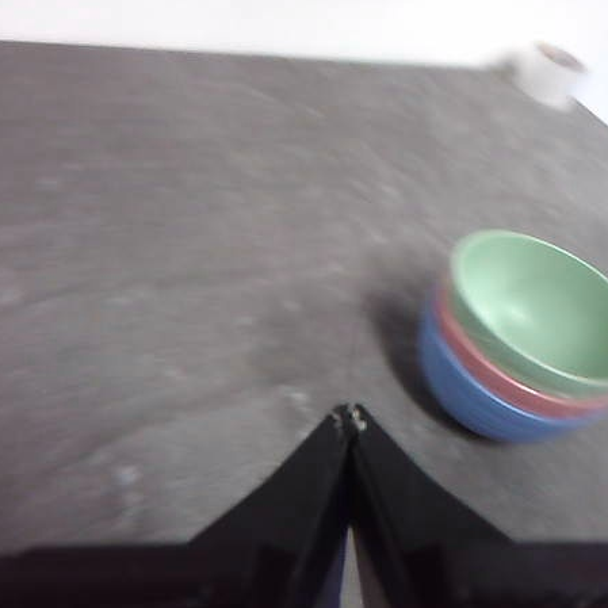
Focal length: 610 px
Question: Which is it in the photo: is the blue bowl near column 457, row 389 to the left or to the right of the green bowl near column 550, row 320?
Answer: Left

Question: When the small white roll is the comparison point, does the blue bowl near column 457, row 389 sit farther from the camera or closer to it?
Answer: Closer

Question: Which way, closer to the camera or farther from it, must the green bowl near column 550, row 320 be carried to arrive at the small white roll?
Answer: Farther

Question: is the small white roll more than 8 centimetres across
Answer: Yes

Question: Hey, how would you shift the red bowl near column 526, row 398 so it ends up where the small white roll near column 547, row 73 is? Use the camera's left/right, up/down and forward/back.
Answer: 21.2 centimetres to the right, then 43.3 centimetres up, then 61.7 centimetres forward

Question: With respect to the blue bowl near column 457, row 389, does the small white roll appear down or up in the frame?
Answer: Up

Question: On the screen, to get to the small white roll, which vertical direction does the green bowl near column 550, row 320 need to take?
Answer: Up

